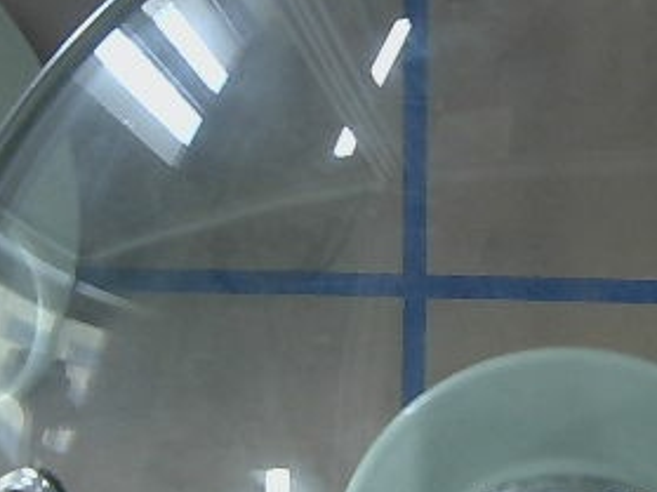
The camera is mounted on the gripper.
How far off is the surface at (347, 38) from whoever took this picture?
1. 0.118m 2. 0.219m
2. 0.219m
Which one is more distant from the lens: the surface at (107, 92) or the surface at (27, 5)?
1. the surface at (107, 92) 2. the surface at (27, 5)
2. the surface at (27, 5)
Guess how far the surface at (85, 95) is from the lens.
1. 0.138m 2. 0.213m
2. 0.213m
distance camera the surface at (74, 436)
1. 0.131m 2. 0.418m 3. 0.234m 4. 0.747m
3. 0.234m
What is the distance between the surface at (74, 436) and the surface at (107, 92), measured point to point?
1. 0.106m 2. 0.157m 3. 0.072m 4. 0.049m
3. 0.072m
